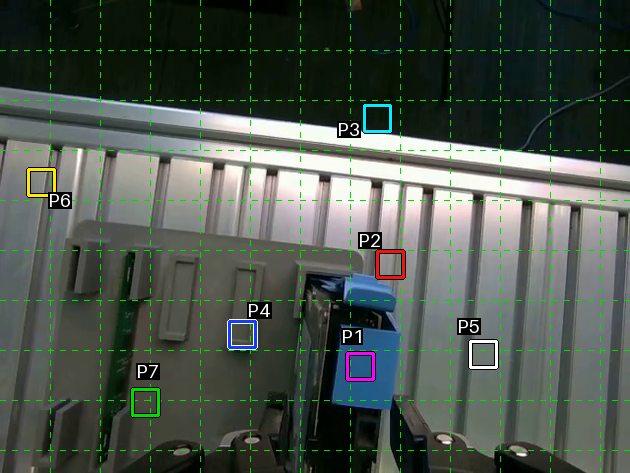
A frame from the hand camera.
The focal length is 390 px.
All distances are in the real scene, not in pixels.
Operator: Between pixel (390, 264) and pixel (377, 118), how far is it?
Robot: 35.9 inches
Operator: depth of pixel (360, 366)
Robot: 5.0 inches
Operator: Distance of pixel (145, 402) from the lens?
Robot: 10.5 inches
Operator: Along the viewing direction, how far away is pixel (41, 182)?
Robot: 10.9 inches
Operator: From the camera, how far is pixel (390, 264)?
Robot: 11.5 inches
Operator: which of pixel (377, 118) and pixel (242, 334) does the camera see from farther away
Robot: Pixel (377, 118)
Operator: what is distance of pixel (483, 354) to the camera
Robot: 11.5 inches
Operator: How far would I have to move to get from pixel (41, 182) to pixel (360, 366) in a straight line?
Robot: 10.7 inches
